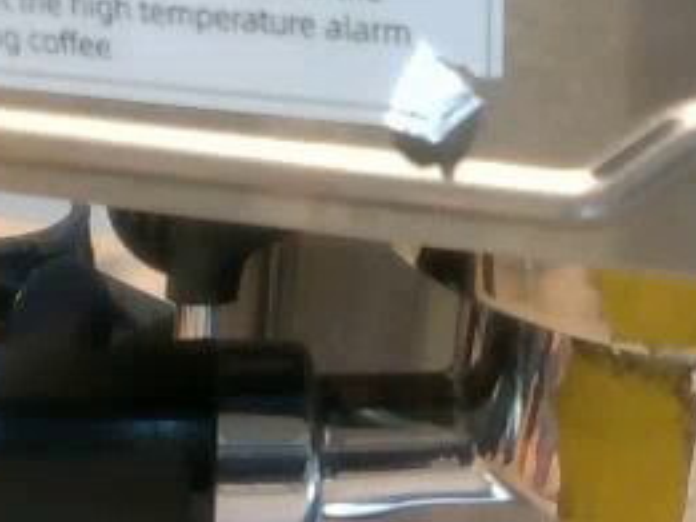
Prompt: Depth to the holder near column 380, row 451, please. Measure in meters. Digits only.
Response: 0.210

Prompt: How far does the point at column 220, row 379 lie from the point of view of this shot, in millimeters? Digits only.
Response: 212

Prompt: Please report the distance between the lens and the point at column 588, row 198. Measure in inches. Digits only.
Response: 5.6

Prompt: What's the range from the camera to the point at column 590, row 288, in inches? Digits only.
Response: 6.8

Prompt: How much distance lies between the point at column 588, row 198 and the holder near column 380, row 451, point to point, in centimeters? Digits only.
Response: 7.6

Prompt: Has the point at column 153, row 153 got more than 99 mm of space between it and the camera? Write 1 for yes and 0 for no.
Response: 1

